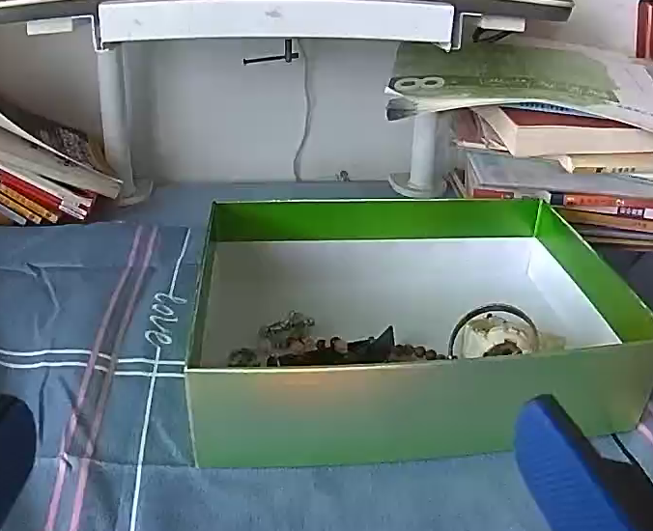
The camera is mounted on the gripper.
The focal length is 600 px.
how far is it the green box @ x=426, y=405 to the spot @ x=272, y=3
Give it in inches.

The distance is about 10 in.

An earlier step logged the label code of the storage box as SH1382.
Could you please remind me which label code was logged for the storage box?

SH1382

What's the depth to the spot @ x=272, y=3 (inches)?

Somewhere near 14 in.

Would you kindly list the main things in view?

An open box with small items, books, a patterned cloth, a raised white stand and blue gripper tips.

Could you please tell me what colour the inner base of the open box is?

The inner base of the open box is white.

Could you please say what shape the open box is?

Rectangular, with an open top.

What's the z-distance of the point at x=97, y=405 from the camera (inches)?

It's roughly 13 in from the lens.

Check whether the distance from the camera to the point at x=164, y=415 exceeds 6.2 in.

Yes

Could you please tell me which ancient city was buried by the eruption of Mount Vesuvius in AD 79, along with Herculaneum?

The city of Pompeii was buried by that eruption.

